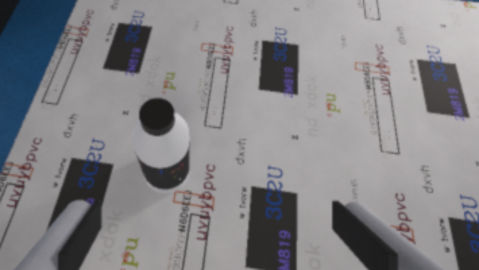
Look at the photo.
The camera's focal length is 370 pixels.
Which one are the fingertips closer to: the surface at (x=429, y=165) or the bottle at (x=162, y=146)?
the bottle at (x=162, y=146)
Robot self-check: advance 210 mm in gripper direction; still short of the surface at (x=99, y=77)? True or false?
true
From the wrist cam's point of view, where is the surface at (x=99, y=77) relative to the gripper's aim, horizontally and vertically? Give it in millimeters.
left: 128 mm, up: 32 mm
